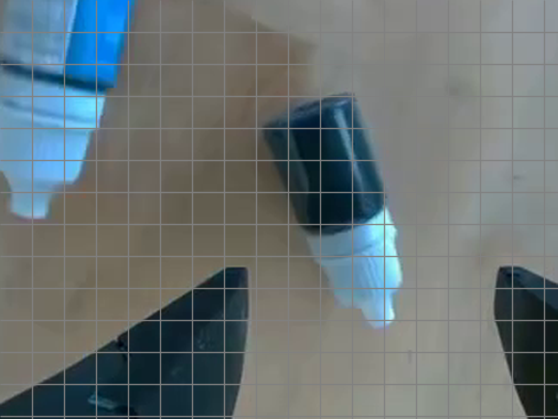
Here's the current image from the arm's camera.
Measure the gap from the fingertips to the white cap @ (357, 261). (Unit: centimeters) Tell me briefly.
roughly 0.9 centimetres
